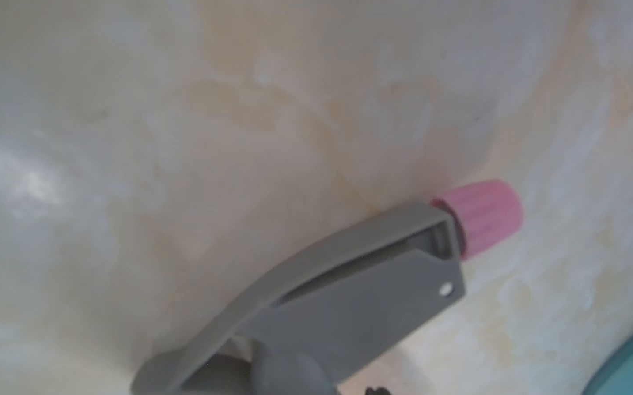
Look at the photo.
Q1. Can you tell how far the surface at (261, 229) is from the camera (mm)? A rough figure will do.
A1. 66 mm

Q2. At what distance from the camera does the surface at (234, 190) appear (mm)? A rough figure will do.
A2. 60 mm

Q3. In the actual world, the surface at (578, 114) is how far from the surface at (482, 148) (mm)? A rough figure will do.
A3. 29 mm

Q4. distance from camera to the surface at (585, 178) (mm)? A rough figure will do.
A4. 96 mm

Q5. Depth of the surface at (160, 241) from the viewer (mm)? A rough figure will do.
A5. 59 mm

